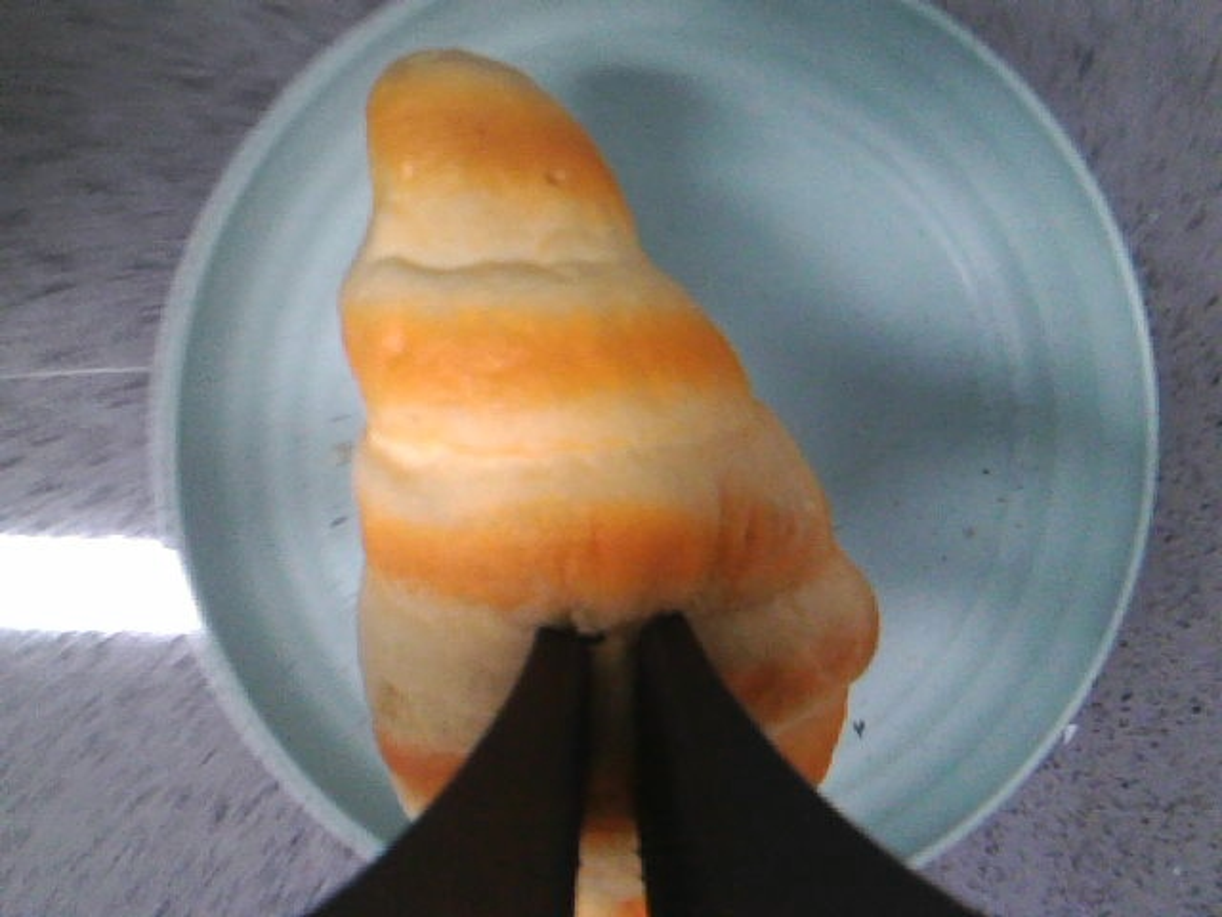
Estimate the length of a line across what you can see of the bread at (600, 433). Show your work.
Actual span ~ 5.9 cm
Edges: (362, 592), (731, 346)
Apparent span = sqrt((731 - 362)**2 + (592 - 346)**2) = 443 px
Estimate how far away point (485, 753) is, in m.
0.083
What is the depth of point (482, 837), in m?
0.071
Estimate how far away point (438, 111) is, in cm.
12.3
